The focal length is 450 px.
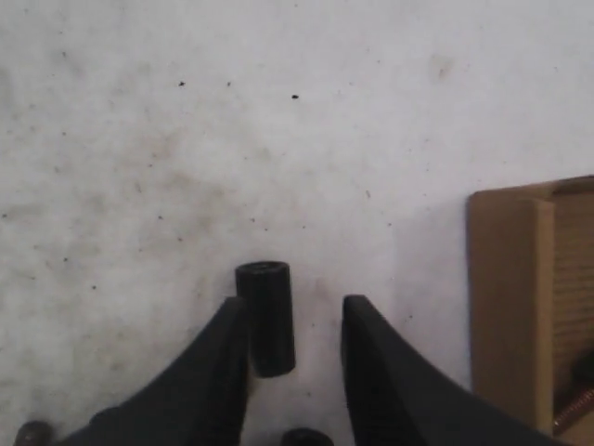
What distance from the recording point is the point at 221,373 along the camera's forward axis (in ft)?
0.271

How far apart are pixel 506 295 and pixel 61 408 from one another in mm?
148

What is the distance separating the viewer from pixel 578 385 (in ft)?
0.579

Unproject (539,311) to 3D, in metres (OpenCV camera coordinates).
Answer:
(0.070, 0.032, 0.133)

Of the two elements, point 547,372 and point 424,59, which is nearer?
point 547,372

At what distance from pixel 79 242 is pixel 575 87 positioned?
7.42 inches

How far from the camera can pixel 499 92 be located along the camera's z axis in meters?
0.171

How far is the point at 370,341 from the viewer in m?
0.092

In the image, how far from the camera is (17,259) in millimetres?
143

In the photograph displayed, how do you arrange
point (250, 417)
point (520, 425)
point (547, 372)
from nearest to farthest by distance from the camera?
point (520, 425) → point (547, 372) → point (250, 417)

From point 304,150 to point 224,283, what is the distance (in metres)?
0.054

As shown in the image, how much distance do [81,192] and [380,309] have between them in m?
0.110

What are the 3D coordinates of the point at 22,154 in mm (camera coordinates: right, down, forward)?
(-85, -15, 141)

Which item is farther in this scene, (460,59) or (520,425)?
(460,59)

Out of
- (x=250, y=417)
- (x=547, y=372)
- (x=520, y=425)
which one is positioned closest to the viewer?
(x=520, y=425)

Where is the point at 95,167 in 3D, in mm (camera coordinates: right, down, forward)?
(-65, -11, 146)

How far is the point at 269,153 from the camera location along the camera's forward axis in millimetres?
156

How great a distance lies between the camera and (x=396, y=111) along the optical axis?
16.4cm

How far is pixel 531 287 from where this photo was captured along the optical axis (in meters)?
0.134

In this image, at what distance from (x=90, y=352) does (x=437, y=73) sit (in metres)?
0.153

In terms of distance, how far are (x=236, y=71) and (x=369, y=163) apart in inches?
2.22

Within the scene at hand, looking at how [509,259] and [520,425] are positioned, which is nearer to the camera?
[520,425]

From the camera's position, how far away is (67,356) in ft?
0.483
